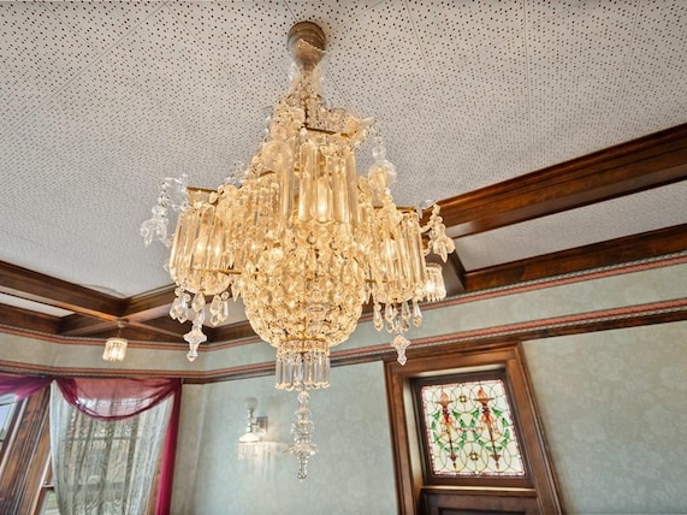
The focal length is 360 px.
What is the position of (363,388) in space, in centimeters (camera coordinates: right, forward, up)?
(17, 309, -113)

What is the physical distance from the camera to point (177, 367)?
3.98m

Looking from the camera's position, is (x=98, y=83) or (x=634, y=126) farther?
(x=634, y=126)

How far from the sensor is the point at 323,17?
3.48 feet

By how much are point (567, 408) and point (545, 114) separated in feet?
6.36

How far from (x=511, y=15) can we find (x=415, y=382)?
274 centimetres

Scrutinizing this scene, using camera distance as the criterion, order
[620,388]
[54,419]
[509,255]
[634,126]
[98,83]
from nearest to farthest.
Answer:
[98,83] → [634,126] → [620,388] → [509,255] → [54,419]

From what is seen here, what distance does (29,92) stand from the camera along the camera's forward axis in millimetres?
1224

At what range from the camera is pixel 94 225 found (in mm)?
2018

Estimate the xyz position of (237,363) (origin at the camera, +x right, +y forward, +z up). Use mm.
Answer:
(-1177, 3904, -1178)

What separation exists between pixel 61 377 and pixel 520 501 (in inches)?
163

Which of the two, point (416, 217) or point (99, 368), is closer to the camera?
point (416, 217)

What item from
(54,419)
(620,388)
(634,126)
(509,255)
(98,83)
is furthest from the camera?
(54,419)

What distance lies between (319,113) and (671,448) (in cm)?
266

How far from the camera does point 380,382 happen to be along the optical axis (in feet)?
9.96

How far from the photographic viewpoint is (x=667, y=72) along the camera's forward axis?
1.29m

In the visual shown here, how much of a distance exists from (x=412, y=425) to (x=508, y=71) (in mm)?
2598

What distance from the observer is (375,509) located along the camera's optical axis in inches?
105

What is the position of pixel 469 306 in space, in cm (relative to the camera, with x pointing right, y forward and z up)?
(102, 293, -39)

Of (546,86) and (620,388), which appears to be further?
(620,388)

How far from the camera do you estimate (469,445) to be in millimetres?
2782

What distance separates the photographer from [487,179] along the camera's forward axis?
1.83 m

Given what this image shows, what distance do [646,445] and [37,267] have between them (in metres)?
4.12
